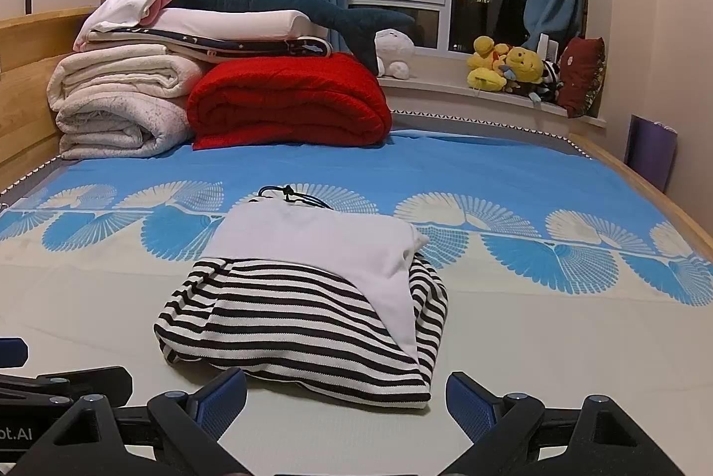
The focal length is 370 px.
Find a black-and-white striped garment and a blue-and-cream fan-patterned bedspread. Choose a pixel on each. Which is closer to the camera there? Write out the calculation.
Black-and-white striped garment: pixel (279, 321), depth ≈ 35.0 cm
Blue-and-cream fan-patterned bedspread: pixel (577, 292), depth ≈ 49.3 cm
Depths: 35.0 < 49.3
Closer to the camera: black-and-white striped garment
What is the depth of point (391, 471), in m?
0.287
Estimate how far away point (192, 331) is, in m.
0.344
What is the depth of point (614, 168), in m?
1.029
